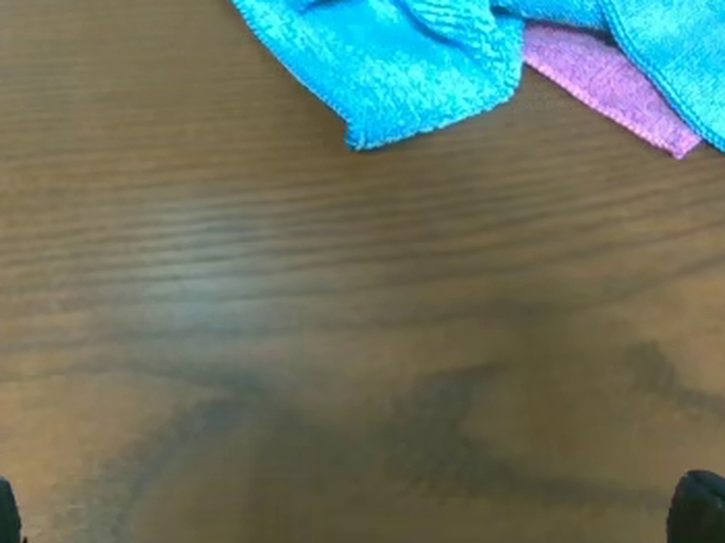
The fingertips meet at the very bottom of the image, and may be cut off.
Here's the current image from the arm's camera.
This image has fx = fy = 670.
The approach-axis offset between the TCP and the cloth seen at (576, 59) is 21 centimetres.
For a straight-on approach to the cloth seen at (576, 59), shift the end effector 9 centimetres right and 4 centimetres up.
